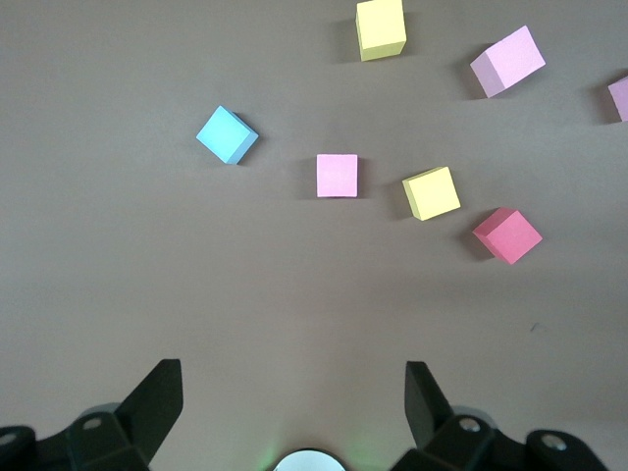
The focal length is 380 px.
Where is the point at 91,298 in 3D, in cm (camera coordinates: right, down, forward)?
(-41.1, 10.8, 68.9)

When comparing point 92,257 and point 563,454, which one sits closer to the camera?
point 563,454

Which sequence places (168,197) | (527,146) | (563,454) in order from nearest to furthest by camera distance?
(563,454), (527,146), (168,197)

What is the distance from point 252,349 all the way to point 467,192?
0.46 m

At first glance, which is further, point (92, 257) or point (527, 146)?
point (92, 257)

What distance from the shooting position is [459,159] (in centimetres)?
60.6

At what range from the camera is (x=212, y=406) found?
71.1cm

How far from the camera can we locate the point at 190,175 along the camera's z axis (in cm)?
63.8

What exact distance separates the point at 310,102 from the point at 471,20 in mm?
271

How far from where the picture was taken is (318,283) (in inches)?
25.83

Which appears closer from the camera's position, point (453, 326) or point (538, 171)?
point (538, 171)

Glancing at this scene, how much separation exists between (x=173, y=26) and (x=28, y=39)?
242mm

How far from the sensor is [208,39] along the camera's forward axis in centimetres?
59.9

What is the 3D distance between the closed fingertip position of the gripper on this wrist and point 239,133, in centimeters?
46.5

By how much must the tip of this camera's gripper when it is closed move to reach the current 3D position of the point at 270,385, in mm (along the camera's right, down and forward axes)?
(-75, 205, 532)

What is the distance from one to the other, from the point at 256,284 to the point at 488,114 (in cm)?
46.8

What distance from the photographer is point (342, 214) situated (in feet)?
2.08

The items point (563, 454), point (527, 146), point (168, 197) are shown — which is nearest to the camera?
point (563, 454)

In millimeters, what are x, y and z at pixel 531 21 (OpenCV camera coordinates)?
(321, -327, 565)

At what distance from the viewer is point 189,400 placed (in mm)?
712

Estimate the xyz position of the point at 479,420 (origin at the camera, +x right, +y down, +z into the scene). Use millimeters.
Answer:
(47, 53, 110)

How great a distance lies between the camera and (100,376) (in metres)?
0.71

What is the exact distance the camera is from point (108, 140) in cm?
63.7

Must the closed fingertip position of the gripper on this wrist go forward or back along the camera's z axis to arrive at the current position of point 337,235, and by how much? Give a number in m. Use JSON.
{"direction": "forward", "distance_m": 0.475}

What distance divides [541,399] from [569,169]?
0.40 meters

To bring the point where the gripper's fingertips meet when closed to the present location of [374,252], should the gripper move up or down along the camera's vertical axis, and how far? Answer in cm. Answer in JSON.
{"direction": "up", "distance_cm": 4.0}

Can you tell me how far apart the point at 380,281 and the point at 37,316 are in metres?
0.63
